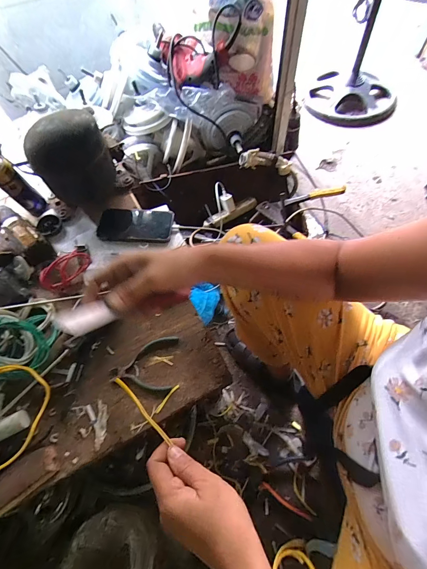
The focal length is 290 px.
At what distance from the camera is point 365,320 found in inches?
18.44

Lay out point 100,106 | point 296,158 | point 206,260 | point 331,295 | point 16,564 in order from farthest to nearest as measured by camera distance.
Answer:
point 296,158 > point 100,106 > point 16,564 > point 331,295 > point 206,260

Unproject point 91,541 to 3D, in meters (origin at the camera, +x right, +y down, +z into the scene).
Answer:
(-0.231, 0.489, 0.542)

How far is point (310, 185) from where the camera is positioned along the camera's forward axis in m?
1.103

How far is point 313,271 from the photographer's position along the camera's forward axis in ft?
1.278

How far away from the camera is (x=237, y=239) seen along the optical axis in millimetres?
455

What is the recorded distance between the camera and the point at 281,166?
82.2cm

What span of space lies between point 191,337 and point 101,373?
0.170 m

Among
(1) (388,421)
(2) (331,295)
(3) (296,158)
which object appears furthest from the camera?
(3) (296,158)

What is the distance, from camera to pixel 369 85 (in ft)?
4.265

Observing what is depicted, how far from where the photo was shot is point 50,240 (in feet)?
2.083

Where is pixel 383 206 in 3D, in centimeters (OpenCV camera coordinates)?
(62.0, -28.5, 104.4)

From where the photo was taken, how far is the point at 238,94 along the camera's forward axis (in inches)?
30.21

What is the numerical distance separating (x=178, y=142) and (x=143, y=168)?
0.413 feet

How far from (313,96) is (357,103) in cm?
20.6

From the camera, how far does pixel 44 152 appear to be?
1.734 feet

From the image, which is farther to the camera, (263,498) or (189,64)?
(189,64)

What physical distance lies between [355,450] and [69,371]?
0.456 m

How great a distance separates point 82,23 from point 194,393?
1134mm

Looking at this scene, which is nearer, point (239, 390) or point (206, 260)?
point (206, 260)

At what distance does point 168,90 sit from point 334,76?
3.358ft

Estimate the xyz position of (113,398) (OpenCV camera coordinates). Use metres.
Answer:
(-0.169, 0.193, 0.483)

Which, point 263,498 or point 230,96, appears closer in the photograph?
point 263,498
